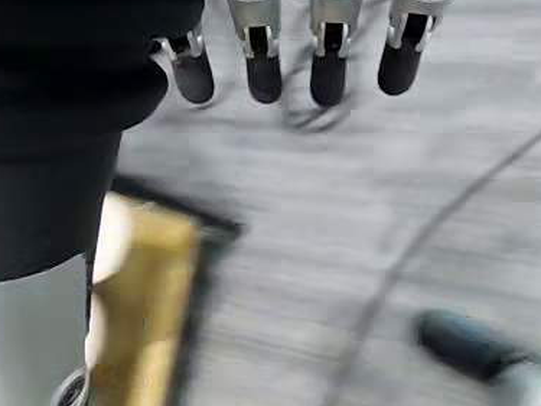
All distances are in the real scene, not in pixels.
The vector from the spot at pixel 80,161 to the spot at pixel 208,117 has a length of 0.70 metres.
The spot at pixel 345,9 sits 0.16 metres from the camera.
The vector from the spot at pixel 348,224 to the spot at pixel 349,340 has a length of 0.16 metres.
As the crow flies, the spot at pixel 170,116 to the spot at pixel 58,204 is 0.73 metres.
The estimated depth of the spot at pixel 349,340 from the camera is 0.64 metres.
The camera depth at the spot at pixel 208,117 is 0.75 metres.
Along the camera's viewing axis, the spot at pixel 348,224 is 0.66 metres out.
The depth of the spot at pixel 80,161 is 0.07 metres.
